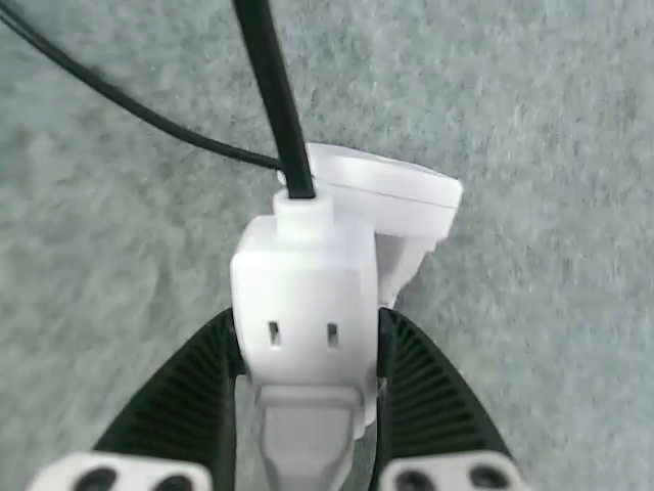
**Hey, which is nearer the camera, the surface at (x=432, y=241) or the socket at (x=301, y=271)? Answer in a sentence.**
Of the surface at (x=432, y=241) and the socket at (x=301, y=271), the one in front from the camera's view is the socket at (x=301, y=271).

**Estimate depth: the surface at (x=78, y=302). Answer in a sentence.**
The estimated depth of the surface at (x=78, y=302) from the camera is 13.2cm.

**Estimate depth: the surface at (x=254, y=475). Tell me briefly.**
Measured from the camera, the surface at (x=254, y=475) is 16.4cm away.

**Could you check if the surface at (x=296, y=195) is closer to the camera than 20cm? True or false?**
True

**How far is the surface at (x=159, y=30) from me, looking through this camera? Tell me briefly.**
The surface at (x=159, y=30) appears at a camera distance of 13.1cm.

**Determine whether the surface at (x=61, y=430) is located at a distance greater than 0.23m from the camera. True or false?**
False

